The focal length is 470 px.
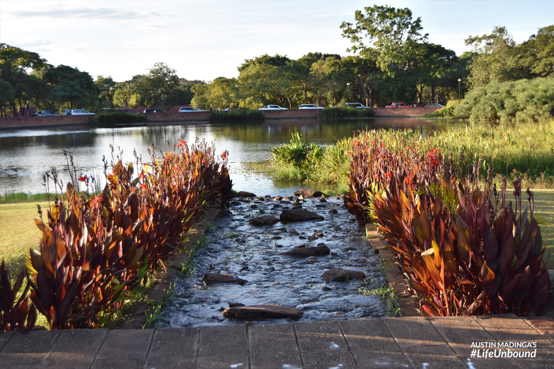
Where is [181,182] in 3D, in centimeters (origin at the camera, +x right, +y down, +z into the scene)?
(-106, -2, 520)

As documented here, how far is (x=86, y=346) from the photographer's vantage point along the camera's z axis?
2457 millimetres

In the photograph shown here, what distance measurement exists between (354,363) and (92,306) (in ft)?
5.17

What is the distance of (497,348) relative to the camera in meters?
2.36

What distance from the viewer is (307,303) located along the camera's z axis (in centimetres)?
374

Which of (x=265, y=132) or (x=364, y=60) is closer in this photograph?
(x=265, y=132)

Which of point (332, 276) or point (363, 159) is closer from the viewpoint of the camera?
point (332, 276)

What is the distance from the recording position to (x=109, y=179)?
544 centimetres

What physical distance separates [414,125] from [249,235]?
1198 inches

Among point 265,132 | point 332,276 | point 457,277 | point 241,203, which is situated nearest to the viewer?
point 457,277

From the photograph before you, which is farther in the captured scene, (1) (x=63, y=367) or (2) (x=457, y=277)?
(2) (x=457, y=277)

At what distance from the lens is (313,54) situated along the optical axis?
66.9 meters

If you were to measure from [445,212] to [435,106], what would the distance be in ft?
170

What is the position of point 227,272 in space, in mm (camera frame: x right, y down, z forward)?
(-487, 875, 4629)

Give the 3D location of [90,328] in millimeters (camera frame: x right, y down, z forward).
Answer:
(-1100, 853, 2750)

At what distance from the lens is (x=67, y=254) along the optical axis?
111 inches

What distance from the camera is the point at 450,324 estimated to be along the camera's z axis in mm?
2639

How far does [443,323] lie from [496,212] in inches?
34.5

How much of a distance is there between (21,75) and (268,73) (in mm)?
26451

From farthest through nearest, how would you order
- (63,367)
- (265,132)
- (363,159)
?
(265,132)
(363,159)
(63,367)

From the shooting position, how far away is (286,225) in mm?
6719

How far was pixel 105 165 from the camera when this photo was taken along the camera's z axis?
4.35 meters

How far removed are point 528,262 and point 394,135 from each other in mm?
9111
